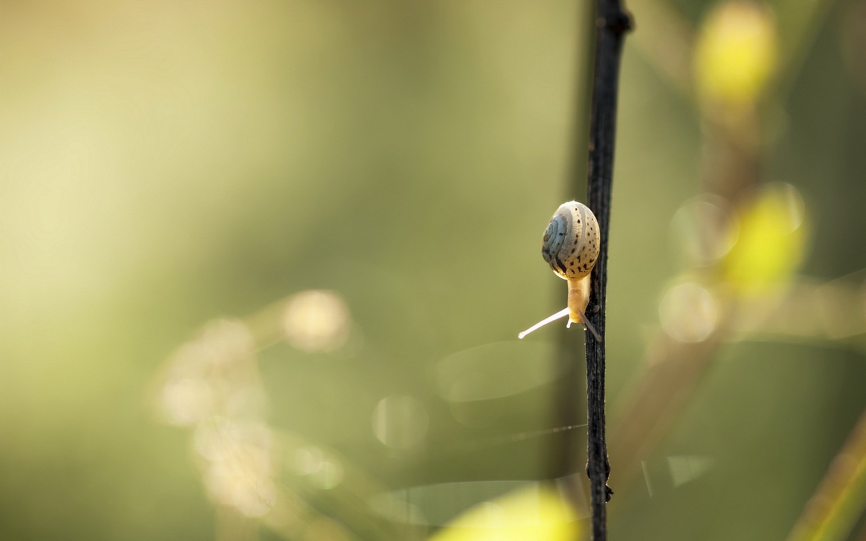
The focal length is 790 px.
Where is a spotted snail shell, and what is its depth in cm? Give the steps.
Position in the image: (572, 240)
Edges: (568, 279), (574, 201)
Apparent size = sqrt((574 - 568)^2 + (279 - 201)^2) = 78 px
True size: about 1.0 cm
Depth = focal length * true size / apparent size = 790 * 1.0 / 78 = 10.1 cm
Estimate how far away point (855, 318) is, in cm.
12.9
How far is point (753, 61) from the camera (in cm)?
10.5
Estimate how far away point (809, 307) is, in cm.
12.7
